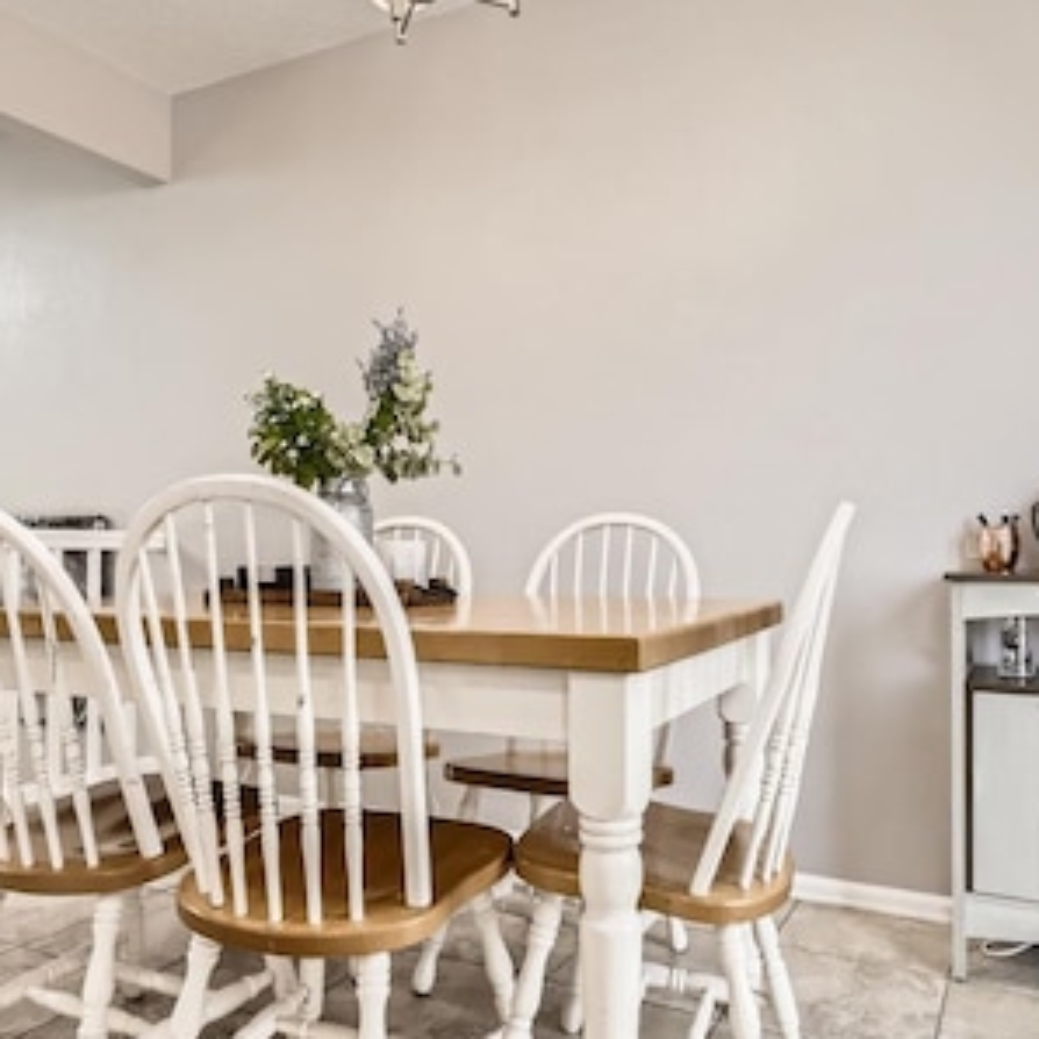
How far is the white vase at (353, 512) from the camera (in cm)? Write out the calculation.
Edge pixels: (350, 476), (334, 593)
True size ≈ 21.0 cm
Size in pixels = √((350 − 334)² + (593 − 476)²) = 118 px
Focal length ≈ 940 px
Distance from the camera = focal length × true size ÷ size in pixels = 940 × 21.0 ÷ 118 = 167.3 cm
